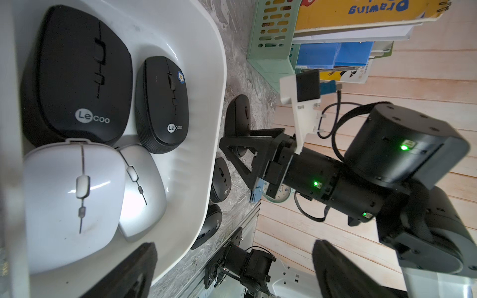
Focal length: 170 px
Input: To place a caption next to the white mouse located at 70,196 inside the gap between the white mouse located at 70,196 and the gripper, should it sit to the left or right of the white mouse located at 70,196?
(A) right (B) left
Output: (A)
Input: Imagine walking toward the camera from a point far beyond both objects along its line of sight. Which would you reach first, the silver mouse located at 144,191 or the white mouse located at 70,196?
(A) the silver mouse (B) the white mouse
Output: (A)
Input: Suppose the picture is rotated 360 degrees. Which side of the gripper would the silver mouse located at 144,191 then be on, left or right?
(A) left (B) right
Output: (A)
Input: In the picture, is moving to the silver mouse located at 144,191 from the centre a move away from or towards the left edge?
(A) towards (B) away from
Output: (A)
